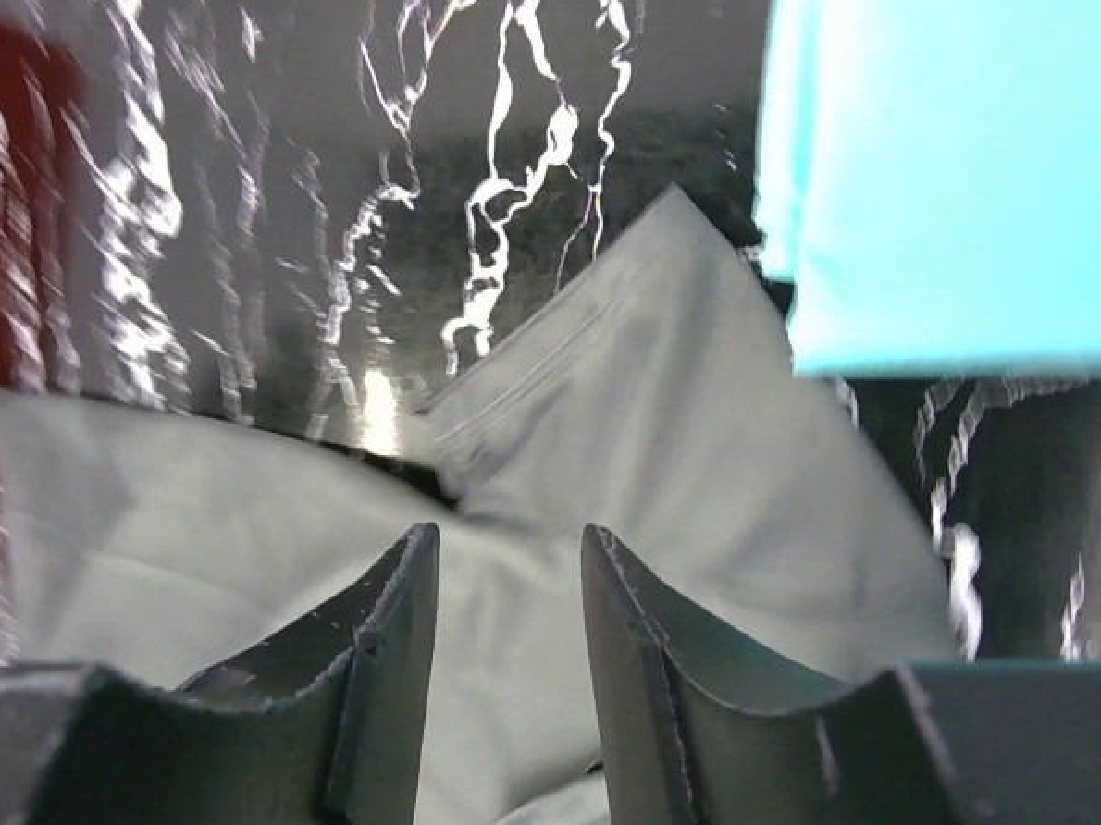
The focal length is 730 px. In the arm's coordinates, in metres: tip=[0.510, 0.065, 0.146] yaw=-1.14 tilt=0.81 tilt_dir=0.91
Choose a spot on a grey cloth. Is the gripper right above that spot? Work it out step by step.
Grey cloth: pixel (643, 413)
Going straight down, the gripper lands at: (671, 433)
Gap right in the picture: about -0.011 m
Gap up in the picture: about 0.007 m
Picture right, in the arm's axes = (cos(yaw), sin(yaw)) = (cos(-1.14), sin(-1.14)) = (0.418, -0.909)
Picture up, in the arm's axes = (-sin(yaw), cos(yaw)) = (0.909, 0.418)
Move = gap right * picture right + gap up * picture up = -0.011 * (0.418, -0.909) + 0.007 * (0.909, 0.418) = (0.002, 0.013) m
New position = tip + move = (0.510, 0.065) + (0.002, 0.013) = (0.512, 0.078) m
Length of the move = sqrt(0.002^2 + 0.013^2) = 0.013 m
Lined up (within 0.02 m)? 0.013 < 0.02, so yes
